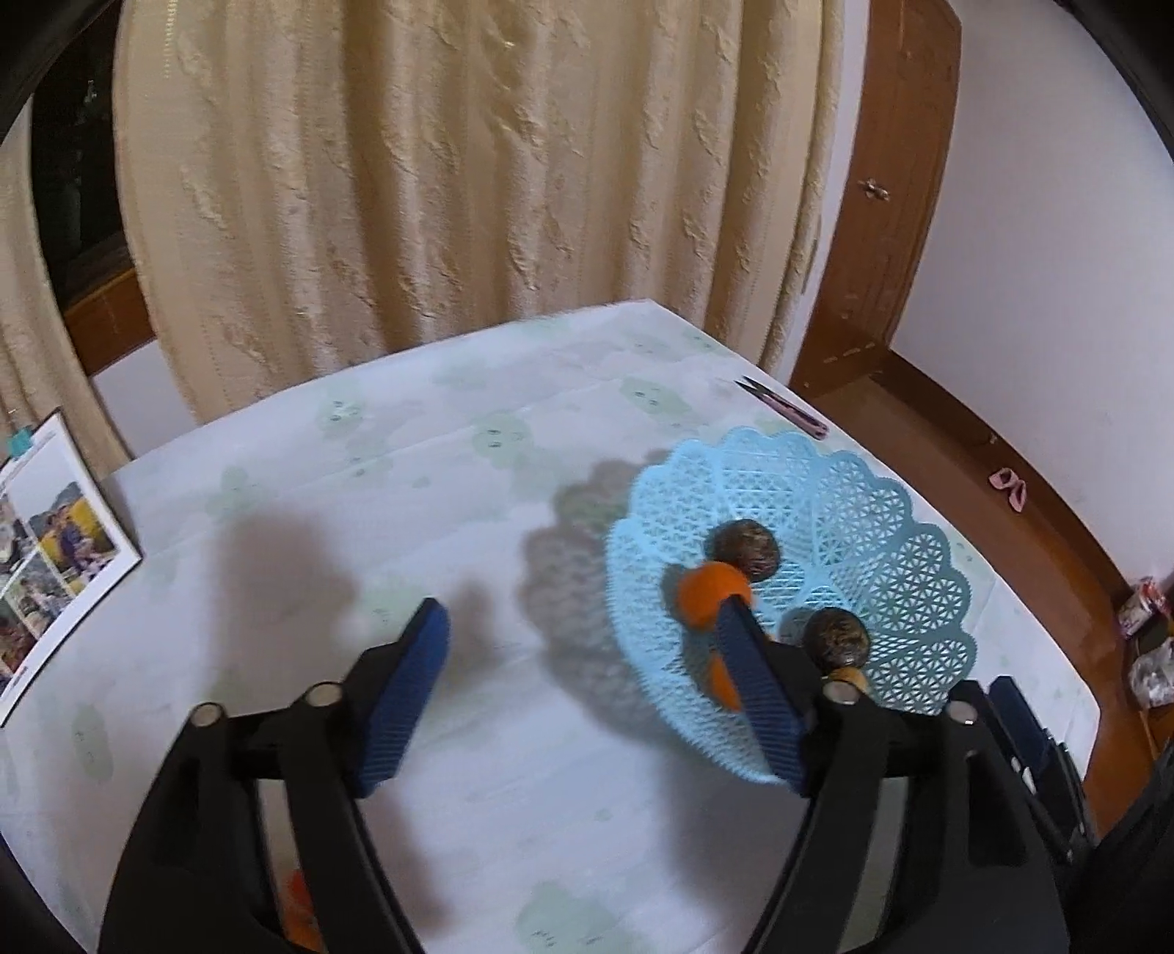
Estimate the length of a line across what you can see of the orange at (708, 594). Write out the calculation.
True span ≈ 3.8 cm
Edge pixels: (679, 613), (742, 573)
Span in the image = √((742 − 679)² + (613 − 573)²) = 75 px
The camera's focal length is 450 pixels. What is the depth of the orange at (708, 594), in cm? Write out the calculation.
Depth = focal length × true span / span in the image = 450 × 3.8 / 75 = 22.8 cm
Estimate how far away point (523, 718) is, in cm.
19.6
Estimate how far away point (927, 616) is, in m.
0.200
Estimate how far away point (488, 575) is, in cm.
25.3
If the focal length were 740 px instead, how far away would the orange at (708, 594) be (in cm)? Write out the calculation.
Depth = focal length × true span / span in the image = 740 × 3.8 / 75 = 37.5 cm
